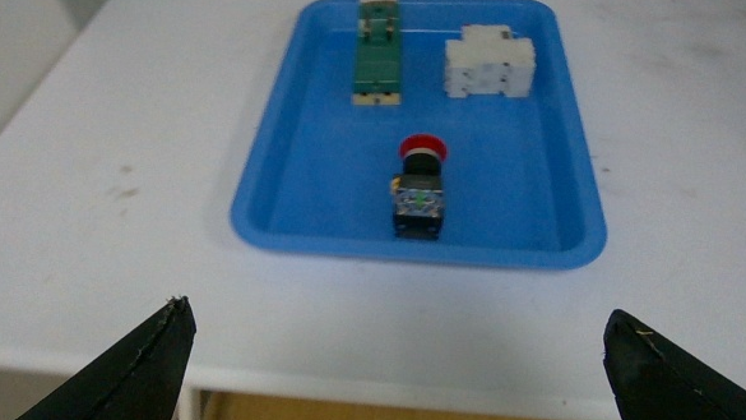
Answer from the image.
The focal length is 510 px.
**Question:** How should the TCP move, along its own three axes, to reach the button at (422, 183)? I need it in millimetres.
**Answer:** In the tool frame, the offset from the fingertips to the button at (422, 183) is 50 mm to the right, 110 mm down and 255 mm forward.

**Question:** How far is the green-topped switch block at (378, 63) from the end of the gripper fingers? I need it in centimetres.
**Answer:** The gap is 41.8 cm.

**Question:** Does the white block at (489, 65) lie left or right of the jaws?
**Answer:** Right, judging by the image.

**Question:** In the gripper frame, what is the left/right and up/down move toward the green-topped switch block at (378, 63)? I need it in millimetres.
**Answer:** Shift 25 mm to the right and 64 mm down.

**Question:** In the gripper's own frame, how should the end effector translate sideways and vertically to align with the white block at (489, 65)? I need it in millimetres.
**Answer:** Aligning the claw with the white block at (489, 65) in the gripper's own frame takes 125 mm to the right and 59 mm down.

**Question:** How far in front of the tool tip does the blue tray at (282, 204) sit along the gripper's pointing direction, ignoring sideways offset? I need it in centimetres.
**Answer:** I'd say 28.3 cm.

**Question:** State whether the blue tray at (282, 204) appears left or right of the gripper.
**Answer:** Left!

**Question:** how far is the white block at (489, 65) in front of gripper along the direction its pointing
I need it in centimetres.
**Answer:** Still 38.5 cm.

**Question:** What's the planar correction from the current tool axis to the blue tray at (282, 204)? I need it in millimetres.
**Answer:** To line the gripper up with the blue tray at (282, 204) in its own frame, it should move 59 mm to the left and 146 mm down.

